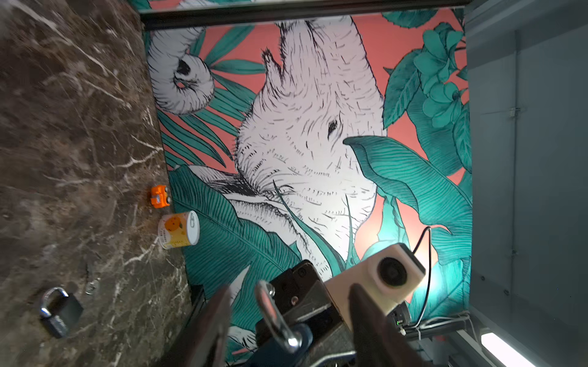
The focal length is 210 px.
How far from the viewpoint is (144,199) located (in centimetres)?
42.1

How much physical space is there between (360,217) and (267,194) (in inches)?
12.35

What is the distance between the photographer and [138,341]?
35.6 centimetres

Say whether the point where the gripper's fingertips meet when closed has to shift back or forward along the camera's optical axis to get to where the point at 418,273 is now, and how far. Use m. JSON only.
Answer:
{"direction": "forward", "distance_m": 0.061}

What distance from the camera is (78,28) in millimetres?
313

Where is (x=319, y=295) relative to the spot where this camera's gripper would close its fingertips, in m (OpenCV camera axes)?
(0.027, 0.039, 0.073)

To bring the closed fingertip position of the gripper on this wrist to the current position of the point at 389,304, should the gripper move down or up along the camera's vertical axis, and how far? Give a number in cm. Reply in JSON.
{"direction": "down", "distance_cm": 4.2}

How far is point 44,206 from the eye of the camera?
23.7 cm

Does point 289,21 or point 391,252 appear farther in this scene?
point 289,21

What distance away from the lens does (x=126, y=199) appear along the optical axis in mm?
371

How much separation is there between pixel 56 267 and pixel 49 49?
0.256 m

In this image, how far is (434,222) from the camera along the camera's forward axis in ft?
2.300

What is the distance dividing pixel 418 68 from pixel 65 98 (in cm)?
83.1

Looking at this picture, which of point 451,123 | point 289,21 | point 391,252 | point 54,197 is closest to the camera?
point 391,252

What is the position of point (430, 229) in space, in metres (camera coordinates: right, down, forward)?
(0.489, 0.168, 0.704)

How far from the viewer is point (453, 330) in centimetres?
74.6

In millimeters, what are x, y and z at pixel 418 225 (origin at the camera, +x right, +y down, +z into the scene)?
(444, 155, 699)

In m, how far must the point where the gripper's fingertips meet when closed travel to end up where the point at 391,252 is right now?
0.114

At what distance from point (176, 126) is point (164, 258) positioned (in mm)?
340

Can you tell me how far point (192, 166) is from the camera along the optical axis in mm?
617

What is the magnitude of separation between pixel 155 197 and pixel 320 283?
1.313ft

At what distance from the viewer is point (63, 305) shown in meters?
0.232

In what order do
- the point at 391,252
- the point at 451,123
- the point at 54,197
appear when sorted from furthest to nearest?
the point at 451,123 → the point at 54,197 → the point at 391,252

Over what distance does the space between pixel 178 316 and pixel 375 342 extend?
58.0 centimetres

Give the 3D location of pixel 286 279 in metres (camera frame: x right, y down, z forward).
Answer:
(-0.002, 0.093, 0.199)

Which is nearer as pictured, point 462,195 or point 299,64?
point 299,64
